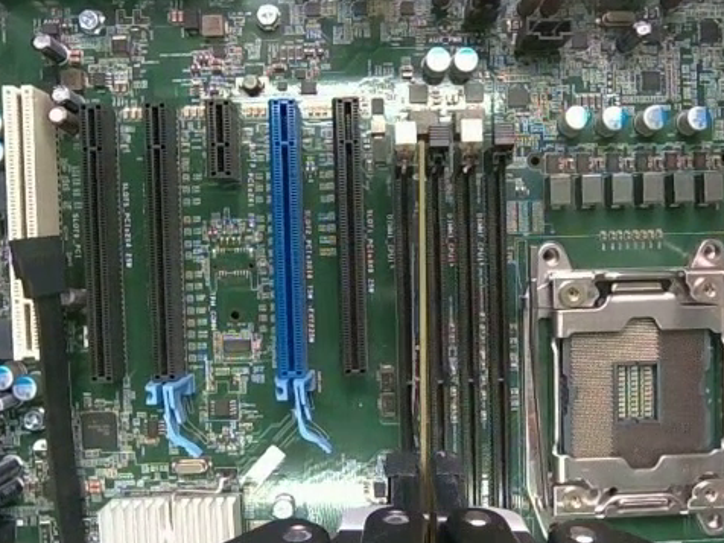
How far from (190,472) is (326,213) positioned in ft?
0.33

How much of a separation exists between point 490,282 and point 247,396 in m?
0.09

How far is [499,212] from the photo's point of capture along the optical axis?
0.657 feet

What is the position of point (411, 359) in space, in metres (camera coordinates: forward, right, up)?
(0.202, 0.017, -0.030)

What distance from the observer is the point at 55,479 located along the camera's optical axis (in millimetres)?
199

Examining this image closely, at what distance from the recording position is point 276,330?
0.20 m

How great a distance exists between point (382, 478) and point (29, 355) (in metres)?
0.12

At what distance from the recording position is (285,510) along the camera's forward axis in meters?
0.20

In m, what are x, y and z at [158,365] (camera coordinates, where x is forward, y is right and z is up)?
(0.201, -0.067, -0.031)

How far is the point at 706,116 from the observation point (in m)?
0.19

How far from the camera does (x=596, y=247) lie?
0.20m

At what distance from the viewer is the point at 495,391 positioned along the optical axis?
0.661 ft

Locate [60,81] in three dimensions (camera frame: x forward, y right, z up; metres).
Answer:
(0.203, -0.101, 0.063)

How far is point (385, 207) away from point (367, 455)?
85mm

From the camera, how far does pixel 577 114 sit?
19.4 cm

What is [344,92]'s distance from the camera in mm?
202

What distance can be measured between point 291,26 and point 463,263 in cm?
9.9

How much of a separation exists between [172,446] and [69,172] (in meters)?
0.10
